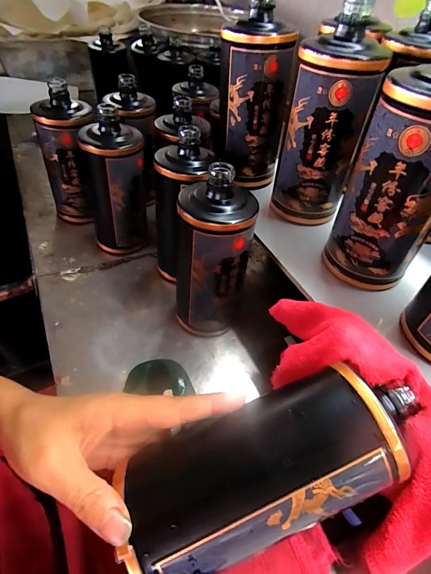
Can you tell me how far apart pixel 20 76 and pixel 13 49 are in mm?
56

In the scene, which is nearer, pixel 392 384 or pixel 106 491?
pixel 106 491

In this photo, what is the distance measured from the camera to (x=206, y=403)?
211 millimetres

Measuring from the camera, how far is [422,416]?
21.0 centimetres

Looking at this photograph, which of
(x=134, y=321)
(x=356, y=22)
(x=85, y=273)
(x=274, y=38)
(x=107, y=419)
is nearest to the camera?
(x=107, y=419)

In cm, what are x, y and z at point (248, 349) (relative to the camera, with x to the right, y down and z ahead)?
(4.1, 7.7, 40.1)

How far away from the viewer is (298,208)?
1.217ft

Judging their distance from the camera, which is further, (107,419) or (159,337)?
(159,337)

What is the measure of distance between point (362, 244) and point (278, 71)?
0.205 metres

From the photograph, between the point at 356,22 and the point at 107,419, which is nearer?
the point at 107,419

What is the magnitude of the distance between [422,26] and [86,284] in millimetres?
481

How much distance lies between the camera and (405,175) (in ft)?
0.776

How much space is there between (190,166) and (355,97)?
0.573ft

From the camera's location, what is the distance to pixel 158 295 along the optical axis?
45.3 centimetres

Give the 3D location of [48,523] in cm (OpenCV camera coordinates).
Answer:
(-16.6, 23.5, 32.3)

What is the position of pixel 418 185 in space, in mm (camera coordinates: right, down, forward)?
(149, -74, 238)

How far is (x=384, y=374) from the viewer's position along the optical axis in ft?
0.746

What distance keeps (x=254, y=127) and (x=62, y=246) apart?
0.331m

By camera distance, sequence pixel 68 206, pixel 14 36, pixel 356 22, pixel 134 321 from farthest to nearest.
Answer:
pixel 14 36
pixel 68 206
pixel 134 321
pixel 356 22

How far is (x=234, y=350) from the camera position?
0.392 meters

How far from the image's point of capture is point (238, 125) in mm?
382

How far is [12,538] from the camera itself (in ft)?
0.997

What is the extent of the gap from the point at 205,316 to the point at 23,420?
0.216 meters
